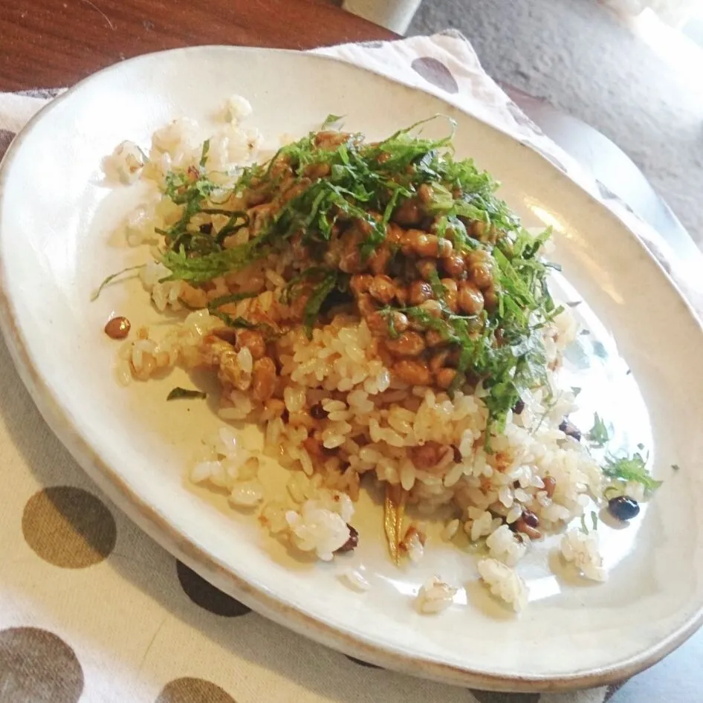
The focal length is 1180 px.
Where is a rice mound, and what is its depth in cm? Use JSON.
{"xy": [354, 409], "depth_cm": 33.2}
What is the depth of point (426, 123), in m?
0.44
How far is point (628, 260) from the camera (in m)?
0.43
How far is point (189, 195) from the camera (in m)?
0.35
